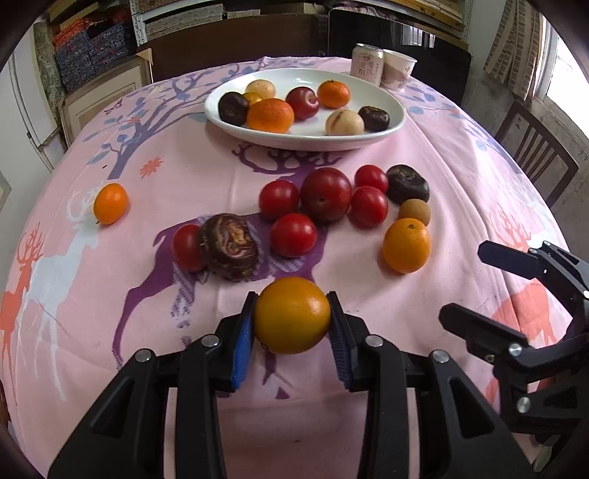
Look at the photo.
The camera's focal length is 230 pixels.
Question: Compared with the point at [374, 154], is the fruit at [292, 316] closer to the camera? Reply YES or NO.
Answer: YES

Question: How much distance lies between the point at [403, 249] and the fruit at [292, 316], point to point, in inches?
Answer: approximately 3.3in

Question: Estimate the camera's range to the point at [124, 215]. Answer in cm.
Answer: approximately 17.8cm

